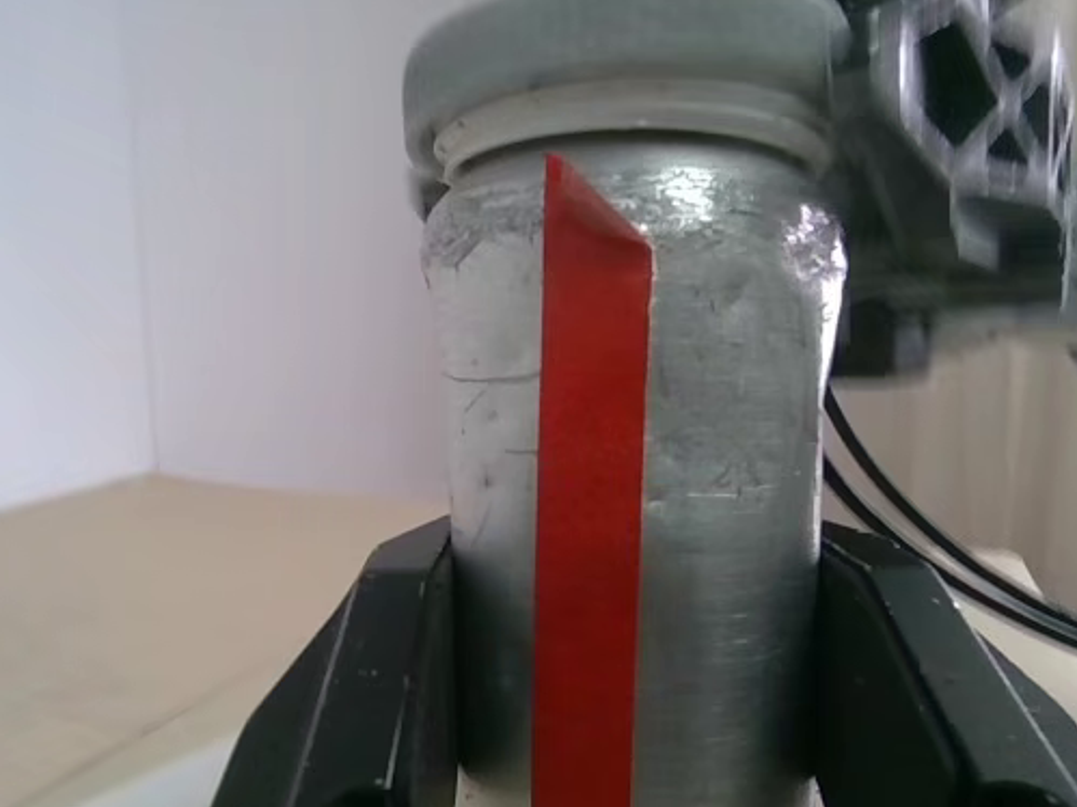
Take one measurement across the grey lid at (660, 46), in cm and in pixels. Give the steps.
True span ≈ 4.1 cm
Opposite edges: (405, 90), (843, 15)
Span in pixels = √((843 − 405)² + (90 − 15)²) = 444 px
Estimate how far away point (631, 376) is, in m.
0.072
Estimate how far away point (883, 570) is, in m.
0.079
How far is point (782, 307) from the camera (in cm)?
7.5
